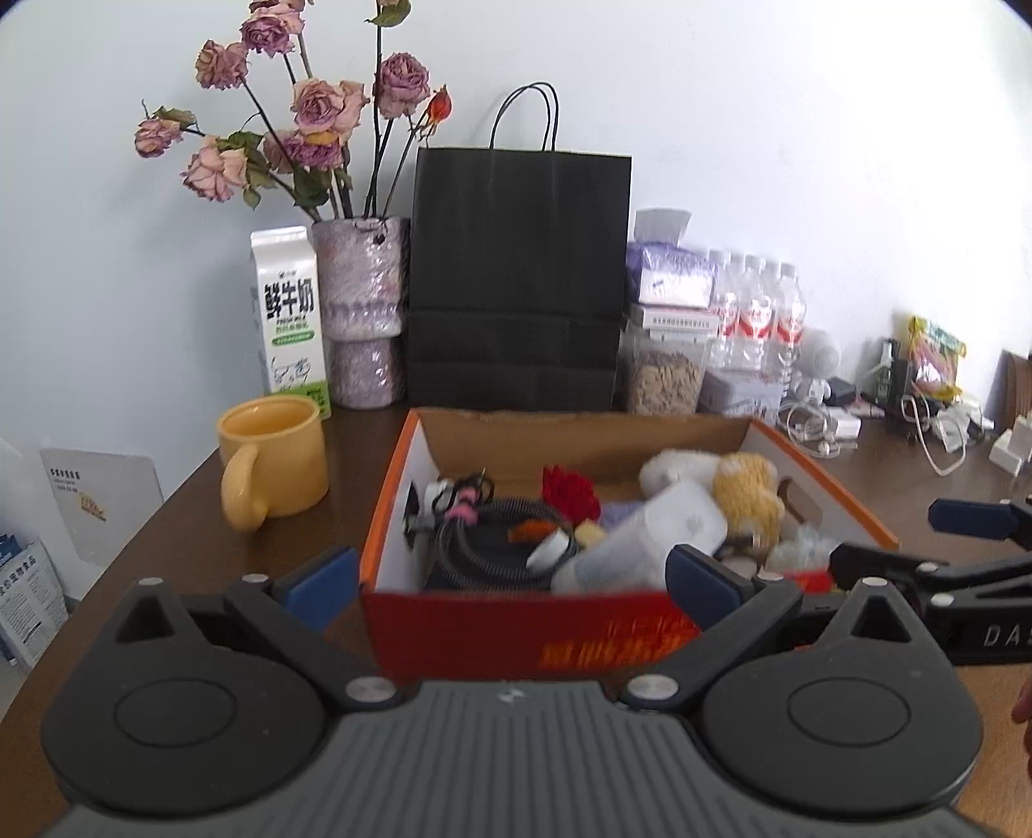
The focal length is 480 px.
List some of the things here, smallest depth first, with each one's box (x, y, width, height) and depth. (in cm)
- red cardboard box: [360, 409, 538, 272], 21.4 cm
- black coiled hose: [435, 498, 142, 94], 27.4 cm
- red fabric flower: [542, 467, 59, 60], 33.3 cm
- plush toy: [712, 453, 73, 97], 34.0 cm
- yellow mug: [217, 395, 111, 137], 34.2 cm
- plush toy: [639, 449, 83, 50], 38.1 cm
- milk carton: [251, 226, 79, 192], 47.6 cm
- flower vase: [312, 218, 98, 191], 51.0 cm
- purple tissue pack: [626, 242, 91, 67], 51.1 cm
- black paper bag: [408, 83, 223, 327], 53.7 cm
- clear plastic food jar: [626, 329, 84, 86], 57.5 cm
- clear water bottle: [768, 264, 39, 126], 61.8 cm
- clear water bottle: [734, 255, 40, 116], 62.2 cm
- clear water bottle: [708, 250, 31, 119], 62.3 cm

